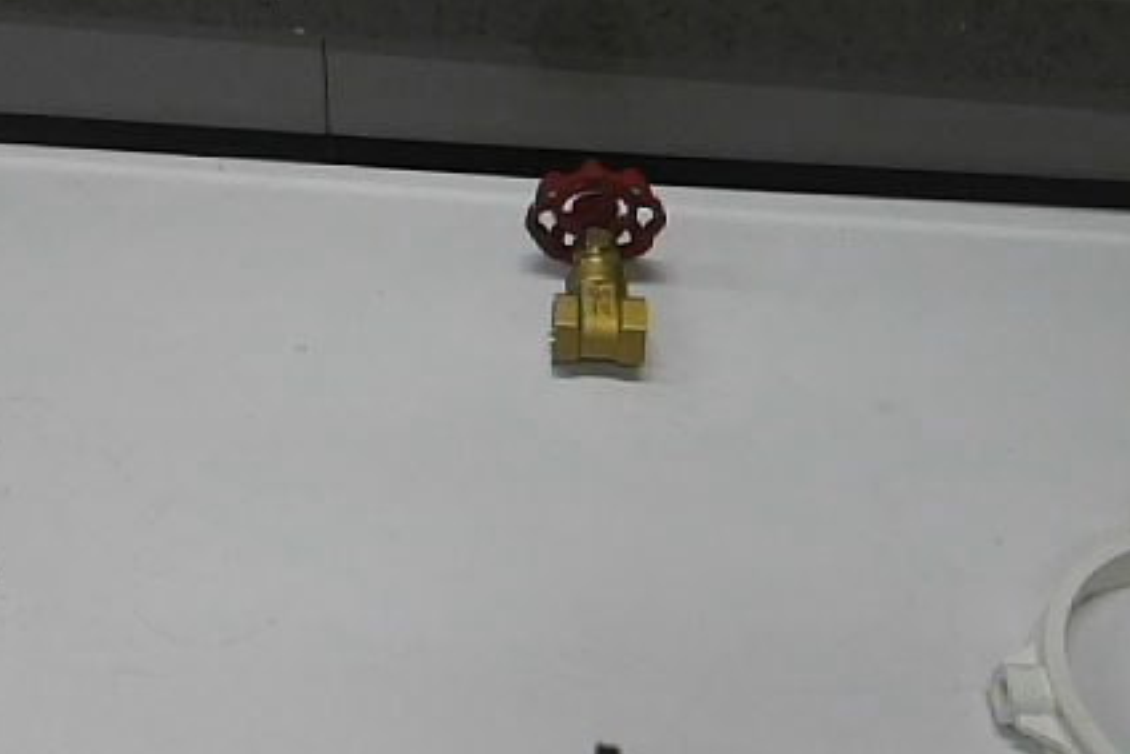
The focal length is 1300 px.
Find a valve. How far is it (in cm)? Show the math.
Position in the image: (595, 217)
Opposite edges: (585, 357), (599, 166)
Size in pixels = √((599 - 585)² + (357 - 166)²) = 192 px
Physical size ≈ 7.3 cm
Distance from the camera = focal length · physical size / size in pixels = 1300 · 7.3 / 192 = 49.4 cm
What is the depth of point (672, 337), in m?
0.494
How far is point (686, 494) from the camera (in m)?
0.441
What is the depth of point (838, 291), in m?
0.520
